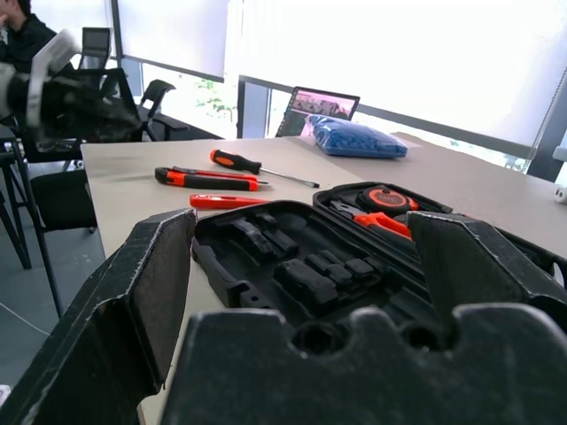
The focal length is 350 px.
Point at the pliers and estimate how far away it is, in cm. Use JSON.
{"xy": [186, 177], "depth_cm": 45.5}
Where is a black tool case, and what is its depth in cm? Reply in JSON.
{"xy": [284, 235], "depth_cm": 34.0}
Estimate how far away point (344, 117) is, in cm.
104.7
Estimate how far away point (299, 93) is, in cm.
115.0
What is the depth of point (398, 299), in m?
0.269
